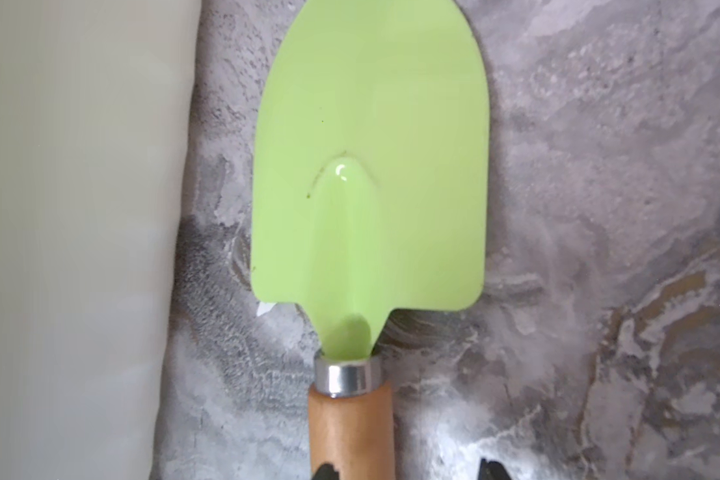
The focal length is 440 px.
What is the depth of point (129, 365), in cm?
13.7
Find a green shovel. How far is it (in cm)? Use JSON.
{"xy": [376, 110], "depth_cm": 11.7}
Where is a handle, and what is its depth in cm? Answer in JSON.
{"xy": [350, 422], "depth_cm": 10.8}
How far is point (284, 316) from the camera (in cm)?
14.2
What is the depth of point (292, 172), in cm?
12.4
